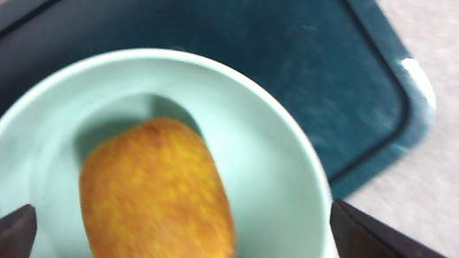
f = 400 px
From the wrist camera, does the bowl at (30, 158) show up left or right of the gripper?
Left, I think.
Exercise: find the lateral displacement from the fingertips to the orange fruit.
For the orange fruit: 0.4 in left.
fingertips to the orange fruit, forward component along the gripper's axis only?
Looks like 0.6 in.
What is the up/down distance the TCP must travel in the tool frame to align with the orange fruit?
I'd say 0.5 in down.
